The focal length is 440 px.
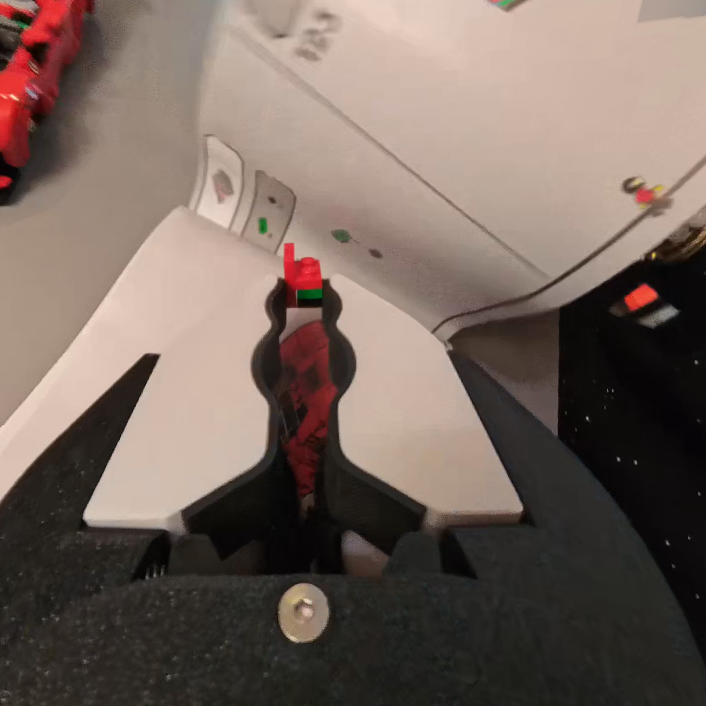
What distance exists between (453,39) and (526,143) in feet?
0.108

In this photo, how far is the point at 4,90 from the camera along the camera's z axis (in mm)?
141

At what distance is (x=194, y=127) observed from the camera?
0.208 metres

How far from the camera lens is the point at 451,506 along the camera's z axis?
0.069 meters

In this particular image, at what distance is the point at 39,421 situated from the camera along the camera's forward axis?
0.429 feet

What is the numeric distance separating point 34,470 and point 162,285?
10.8 cm

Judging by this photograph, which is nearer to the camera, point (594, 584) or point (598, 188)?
point (594, 584)

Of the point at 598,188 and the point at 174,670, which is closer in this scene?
the point at 174,670

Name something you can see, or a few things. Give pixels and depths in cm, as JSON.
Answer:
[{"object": "open instruction booklet", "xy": [432, 60], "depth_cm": 11.0}]

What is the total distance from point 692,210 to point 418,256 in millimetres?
73

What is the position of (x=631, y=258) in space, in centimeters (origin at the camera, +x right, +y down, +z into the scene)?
(7.6, -2.7, 12.8)

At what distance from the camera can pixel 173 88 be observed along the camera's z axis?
0.699 feet

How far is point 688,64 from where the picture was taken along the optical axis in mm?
106

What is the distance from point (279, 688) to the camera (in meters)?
0.047

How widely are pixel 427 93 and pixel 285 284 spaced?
0.066 meters

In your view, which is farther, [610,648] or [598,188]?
[598,188]

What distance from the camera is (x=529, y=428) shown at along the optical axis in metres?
0.083

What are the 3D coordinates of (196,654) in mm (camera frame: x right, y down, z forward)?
(-17, 32, 49)
